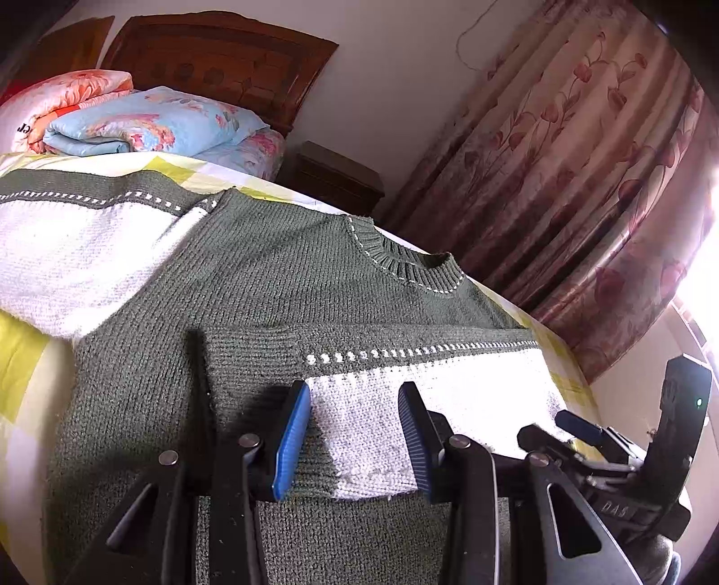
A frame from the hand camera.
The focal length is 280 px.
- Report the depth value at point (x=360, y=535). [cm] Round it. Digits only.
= 9
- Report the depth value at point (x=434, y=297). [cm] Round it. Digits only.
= 26
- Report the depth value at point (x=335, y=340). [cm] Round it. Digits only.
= 15
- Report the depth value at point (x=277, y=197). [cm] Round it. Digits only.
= 26
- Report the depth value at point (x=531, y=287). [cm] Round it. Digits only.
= 54
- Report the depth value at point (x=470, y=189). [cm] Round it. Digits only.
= 91
